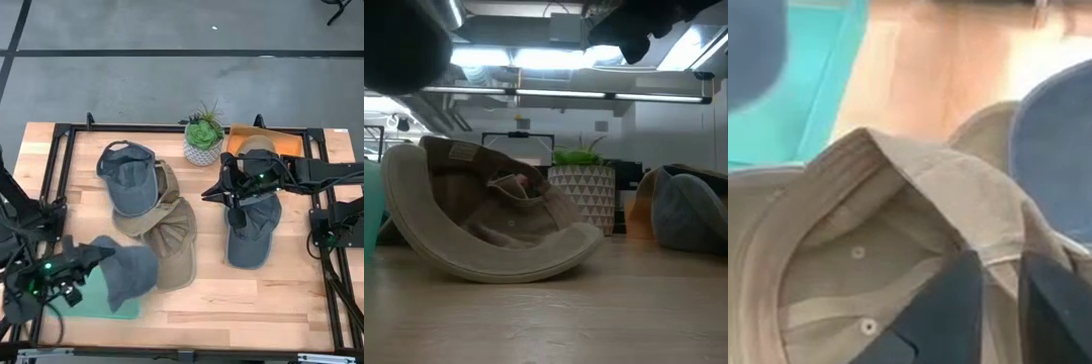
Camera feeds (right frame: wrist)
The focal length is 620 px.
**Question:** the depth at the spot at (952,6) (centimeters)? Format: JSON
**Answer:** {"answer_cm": 57.6}

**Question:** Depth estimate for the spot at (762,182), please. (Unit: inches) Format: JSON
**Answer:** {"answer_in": 13.5}

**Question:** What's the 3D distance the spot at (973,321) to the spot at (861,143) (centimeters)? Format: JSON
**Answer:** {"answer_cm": 25.7}

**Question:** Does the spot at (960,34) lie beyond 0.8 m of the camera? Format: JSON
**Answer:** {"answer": false}

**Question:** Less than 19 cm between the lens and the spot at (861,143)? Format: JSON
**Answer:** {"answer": false}

